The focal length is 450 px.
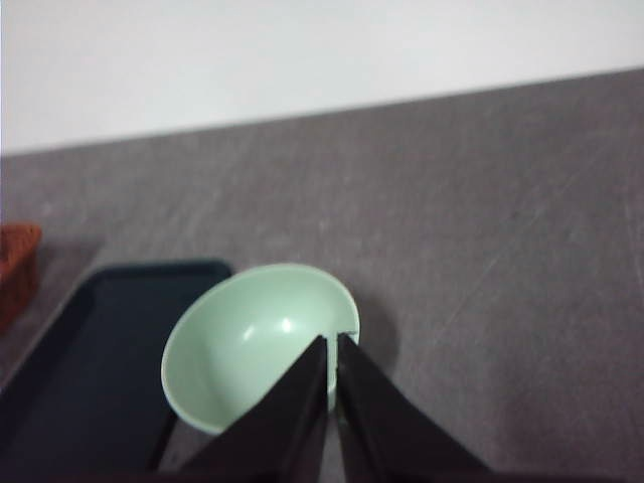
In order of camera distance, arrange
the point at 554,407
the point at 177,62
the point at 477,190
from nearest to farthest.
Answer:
1. the point at 554,407
2. the point at 477,190
3. the point at 177,62

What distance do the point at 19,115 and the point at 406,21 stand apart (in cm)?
65.2

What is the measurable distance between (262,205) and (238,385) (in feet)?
0.772

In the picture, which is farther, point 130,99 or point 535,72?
point 130,99

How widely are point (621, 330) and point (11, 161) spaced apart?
909 millimetres

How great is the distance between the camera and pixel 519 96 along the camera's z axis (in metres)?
0.611

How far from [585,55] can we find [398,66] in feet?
0.799

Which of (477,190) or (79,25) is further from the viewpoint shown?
(79,25)

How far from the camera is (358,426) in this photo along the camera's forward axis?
0.274ft

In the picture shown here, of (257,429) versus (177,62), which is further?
(177,62)

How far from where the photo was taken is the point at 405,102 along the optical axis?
66.9cm

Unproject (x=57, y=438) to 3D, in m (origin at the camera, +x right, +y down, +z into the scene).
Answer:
(-0.202, 0.146, 0.337)

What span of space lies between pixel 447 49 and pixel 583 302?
41.2 cm

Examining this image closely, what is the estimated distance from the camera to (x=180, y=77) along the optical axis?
0.693 m

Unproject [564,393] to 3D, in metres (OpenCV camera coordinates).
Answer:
(0.150, 0.099, 0.294)

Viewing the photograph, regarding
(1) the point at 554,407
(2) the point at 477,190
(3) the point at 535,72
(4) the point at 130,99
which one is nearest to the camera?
(1) the point at 554,407

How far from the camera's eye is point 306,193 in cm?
53.0

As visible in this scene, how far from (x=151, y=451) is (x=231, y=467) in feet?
0.951

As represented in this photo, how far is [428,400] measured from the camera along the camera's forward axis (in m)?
0.309

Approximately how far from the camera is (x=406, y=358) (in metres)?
0.337

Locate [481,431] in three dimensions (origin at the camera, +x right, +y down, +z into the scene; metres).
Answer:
(0.094, 0.120, 0.287)

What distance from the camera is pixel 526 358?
0.318 metres

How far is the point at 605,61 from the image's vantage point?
1.990ft
